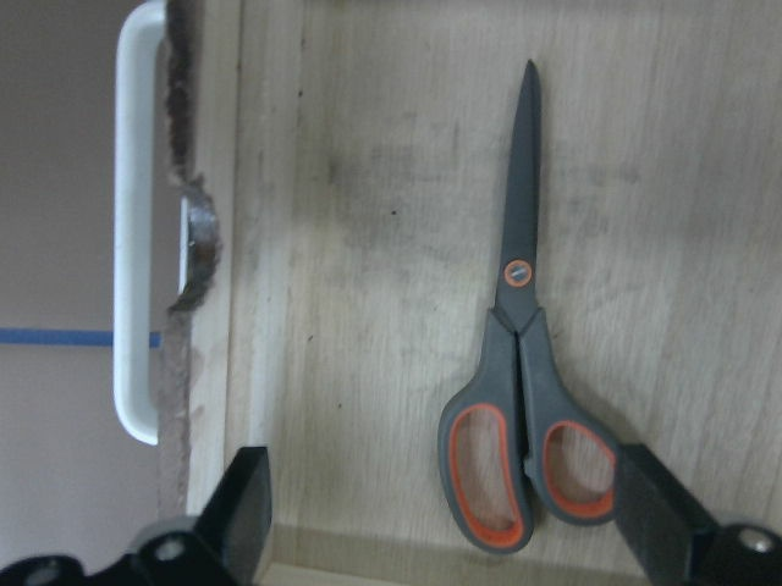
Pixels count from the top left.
Is the scissors on the gripper's right or left side?
Answer: right
Is the tool tip left of the handle at (490,397)?
Answer: Yes.
Please estimate how far the scissors lies ahead of the gripper tips along its pointing axis. [mm] Roughly is fine. Just the number.
Answer: 63
How much farther forward along the gripper's pointing direction is the handle at (490,397) than the fingertips? [mm] Roughly is fine. Just the number.
Answer: 62
As viewed from the wrist camera, by how much is the handle at (490,397) above or below the gripper's line? [mm] Roughly is fine.
Answer: 11 up
